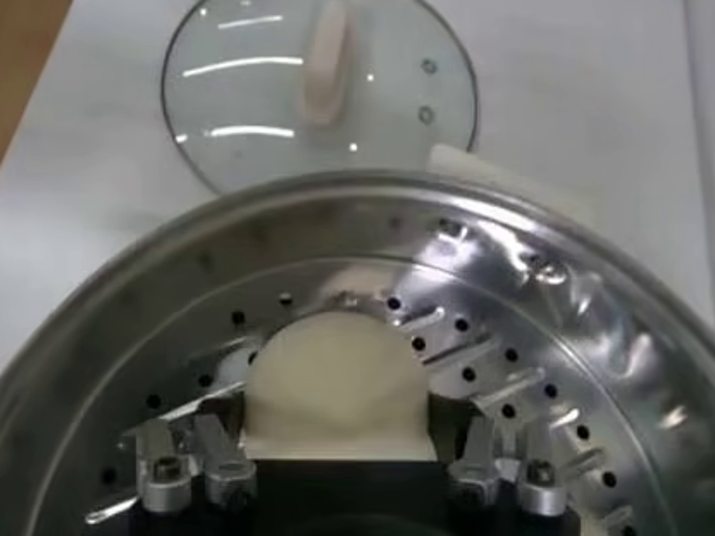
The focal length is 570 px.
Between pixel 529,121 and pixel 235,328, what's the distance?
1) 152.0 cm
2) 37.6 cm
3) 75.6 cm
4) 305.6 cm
2
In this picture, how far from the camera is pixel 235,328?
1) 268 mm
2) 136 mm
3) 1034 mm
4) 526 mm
1
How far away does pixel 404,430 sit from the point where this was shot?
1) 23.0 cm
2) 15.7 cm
1
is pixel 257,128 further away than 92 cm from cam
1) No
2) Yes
1
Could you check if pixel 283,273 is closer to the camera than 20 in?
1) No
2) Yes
2
